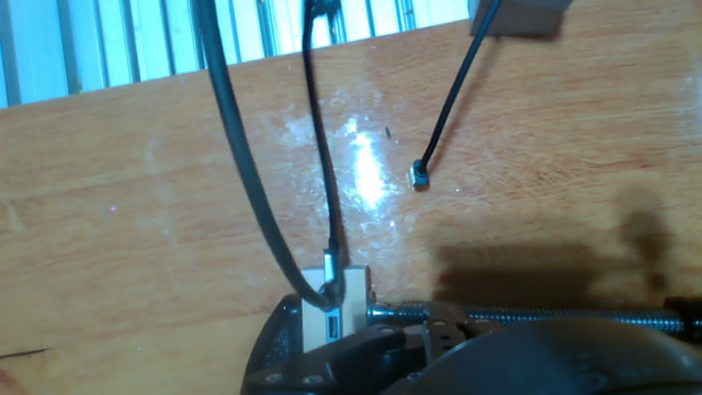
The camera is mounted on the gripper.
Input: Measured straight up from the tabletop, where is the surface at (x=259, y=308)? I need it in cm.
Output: Approx. 0.0 centimeters.
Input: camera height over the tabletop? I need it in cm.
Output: Approx. 31.7 centimeters.
